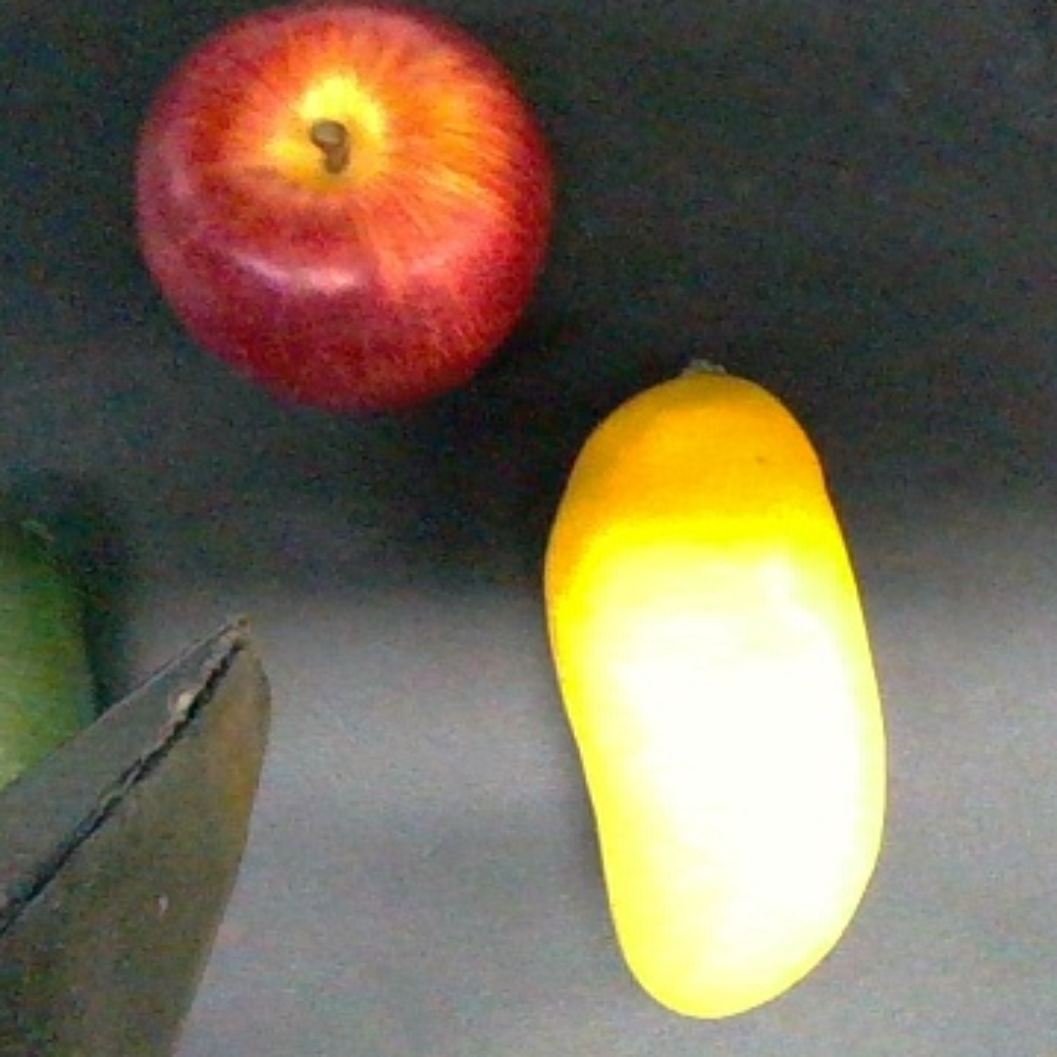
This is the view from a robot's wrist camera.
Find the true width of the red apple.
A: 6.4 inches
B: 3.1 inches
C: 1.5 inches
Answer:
B
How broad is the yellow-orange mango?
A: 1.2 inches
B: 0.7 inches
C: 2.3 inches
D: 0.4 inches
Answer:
C
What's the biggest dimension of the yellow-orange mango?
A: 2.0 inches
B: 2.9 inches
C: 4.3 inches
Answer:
C
